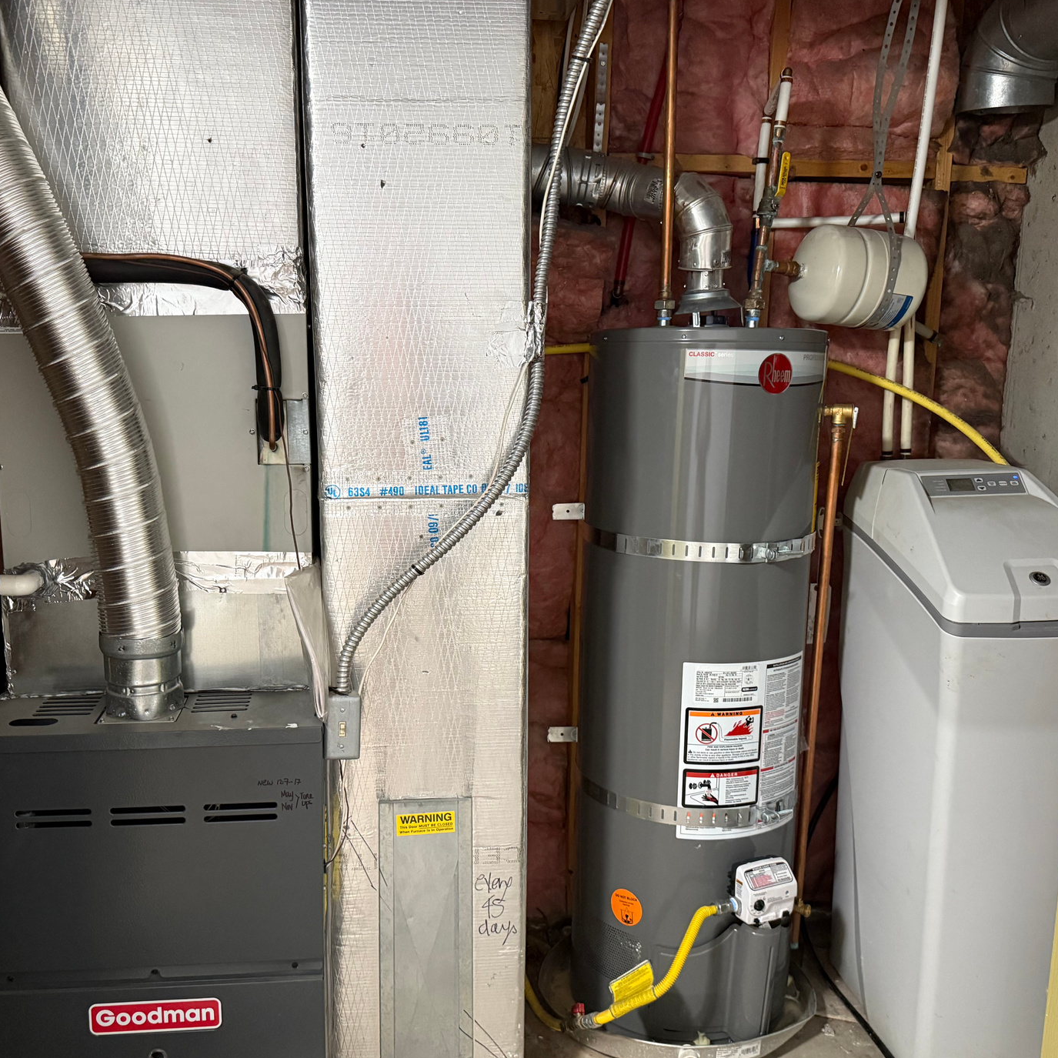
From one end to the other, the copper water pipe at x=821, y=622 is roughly 1.08 m.
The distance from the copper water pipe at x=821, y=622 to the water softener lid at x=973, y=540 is 0.39 m.
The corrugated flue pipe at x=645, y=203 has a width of 0.10 m.
